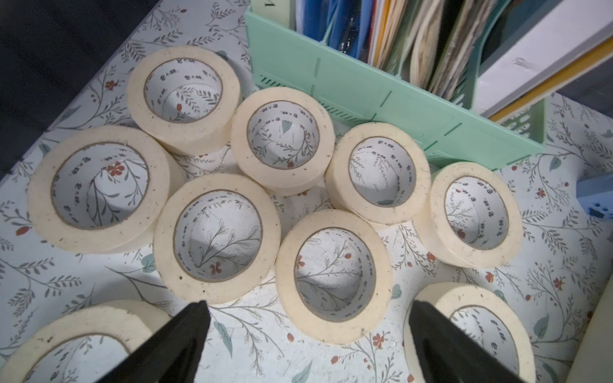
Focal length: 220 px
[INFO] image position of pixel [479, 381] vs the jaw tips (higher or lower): Lower.
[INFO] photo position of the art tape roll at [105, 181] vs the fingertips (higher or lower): Higher.
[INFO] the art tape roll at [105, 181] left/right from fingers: Left by 220 mm.
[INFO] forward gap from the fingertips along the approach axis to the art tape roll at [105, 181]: 152 mm.
